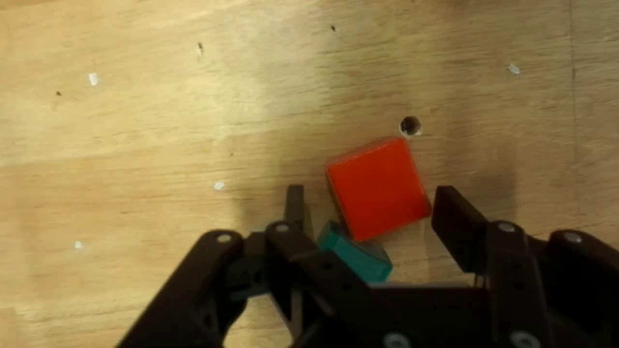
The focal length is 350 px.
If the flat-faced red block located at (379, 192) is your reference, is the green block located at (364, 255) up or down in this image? down
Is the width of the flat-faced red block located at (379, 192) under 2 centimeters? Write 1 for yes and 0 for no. 0
